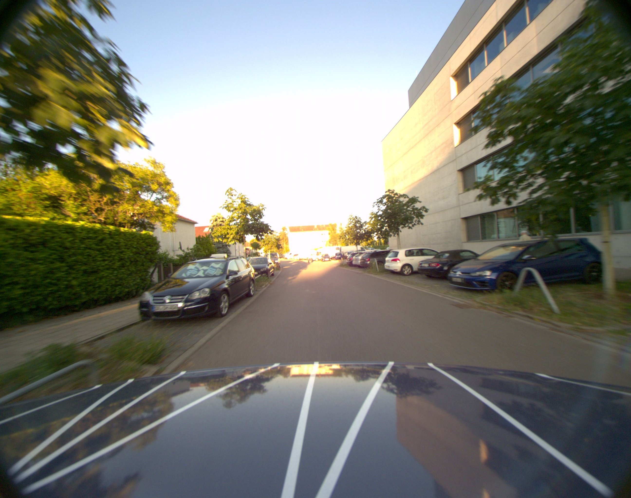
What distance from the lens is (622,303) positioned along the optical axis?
193 inches

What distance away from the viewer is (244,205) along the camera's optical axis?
1133cm

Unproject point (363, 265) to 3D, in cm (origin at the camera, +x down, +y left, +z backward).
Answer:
(110, -357, -1699)

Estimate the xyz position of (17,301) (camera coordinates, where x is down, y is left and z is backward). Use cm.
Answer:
(110, 659, -488)

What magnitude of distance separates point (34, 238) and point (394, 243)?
26883 mm

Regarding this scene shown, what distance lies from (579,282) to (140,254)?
1433cm

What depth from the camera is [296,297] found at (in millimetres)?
8270

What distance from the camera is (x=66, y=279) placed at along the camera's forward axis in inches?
229

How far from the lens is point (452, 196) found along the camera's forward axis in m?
16.8

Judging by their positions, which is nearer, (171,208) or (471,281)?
(471,281)

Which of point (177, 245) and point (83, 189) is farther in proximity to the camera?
point (177, 245)

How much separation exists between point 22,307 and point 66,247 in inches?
67.5

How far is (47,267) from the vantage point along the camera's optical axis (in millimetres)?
5423

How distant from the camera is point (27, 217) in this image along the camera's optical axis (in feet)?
20.8

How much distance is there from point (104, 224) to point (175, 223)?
2542 mm

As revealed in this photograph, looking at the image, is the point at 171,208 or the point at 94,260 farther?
the point at 171,208

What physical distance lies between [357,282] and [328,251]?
114 ft

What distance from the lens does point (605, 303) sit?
486 cm

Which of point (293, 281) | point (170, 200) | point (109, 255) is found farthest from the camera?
point (293, 281)

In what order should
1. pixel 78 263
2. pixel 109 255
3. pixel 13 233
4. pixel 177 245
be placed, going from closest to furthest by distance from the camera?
1. pixel 13 233
2. pixel 78 263
3. pixel 109 255
4. pixel 177 245

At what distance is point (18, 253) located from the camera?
481 centimetres

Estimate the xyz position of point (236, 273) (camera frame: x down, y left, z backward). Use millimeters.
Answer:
(670, 2462, -6848)

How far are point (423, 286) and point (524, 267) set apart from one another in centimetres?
349
